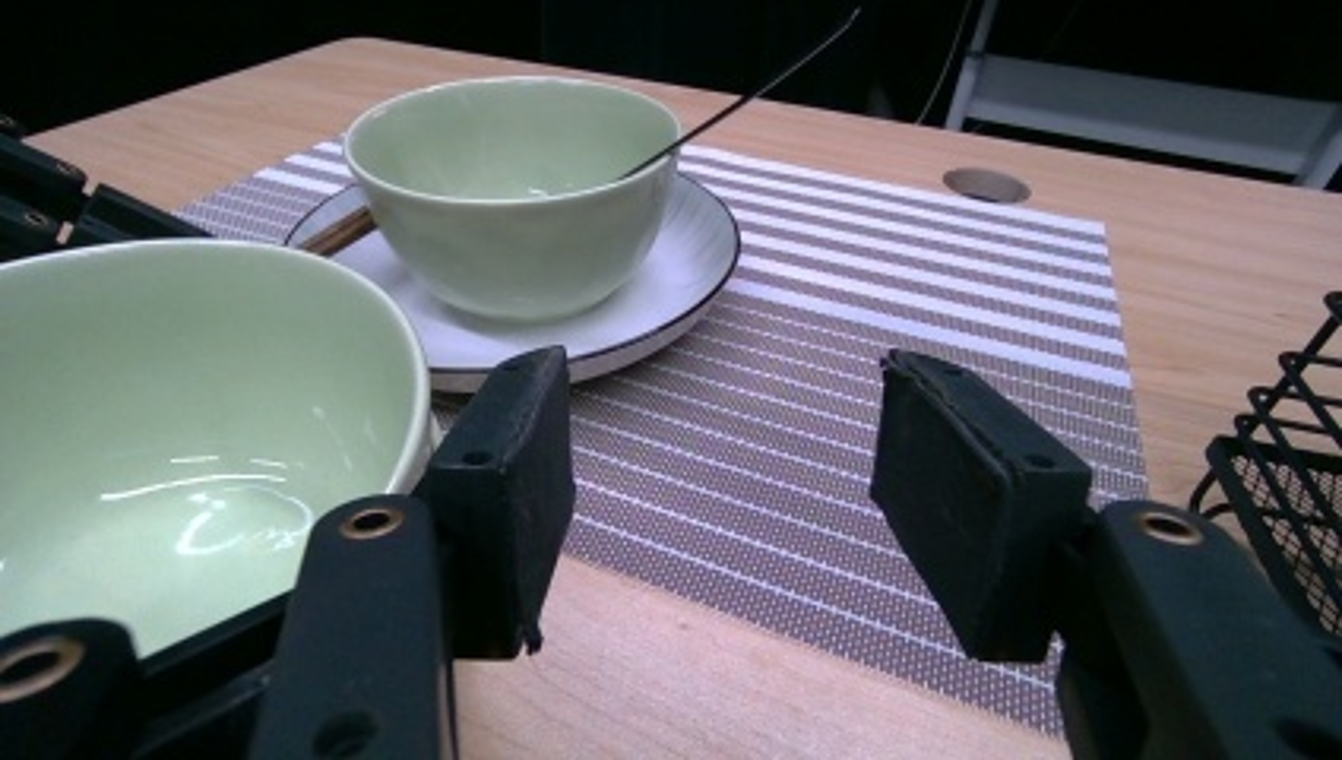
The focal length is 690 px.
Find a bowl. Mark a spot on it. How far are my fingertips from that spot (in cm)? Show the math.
Where the fingertips would meet: at (723, 420), depth: about 11.2 cm
Bowl: at (492, 163), depth: about 30.3 cm
Ahead = object depth - fingertip depth = 30.3 - 11.2 = 19.1 cm
Right of the fingertips: about -8.7 cm
Down from the fingertips: about -10.3 cm
Distance = sqrt(ahead^2 + right^2 + down^2) = sqrt(19.1^2 + (-8.7)^2 + (-10.3)^2) = 23.4 cm
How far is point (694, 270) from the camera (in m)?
0.289
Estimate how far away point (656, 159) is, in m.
0.233
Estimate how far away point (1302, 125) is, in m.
1.424
